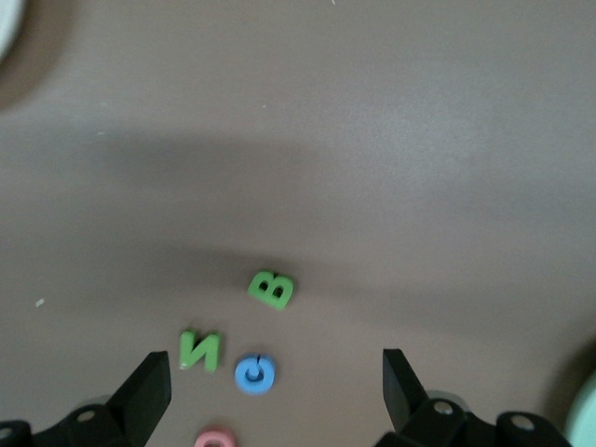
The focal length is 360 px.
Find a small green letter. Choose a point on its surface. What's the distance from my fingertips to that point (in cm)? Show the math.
Where the fingertips would meet: pixel (276, 356), depth ≈ 16.4 cm
Small green letter: pixel (270, 288), depth ≈ 27.3 cm
Forward = object depth - fingertip depth = 27.3 - 16.4 = 10.9 cm
Right of the fingertips ≈ -1.2 cm
Down from the fingertips ≈ -1.2 cm
Total distance = √(forward² + right² + down²) = √(10.9² + (-1.2)² + (-1.2)²) = 11.0 cm
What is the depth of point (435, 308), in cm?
28.5
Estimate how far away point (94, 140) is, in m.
0.258
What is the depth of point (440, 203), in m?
0.267
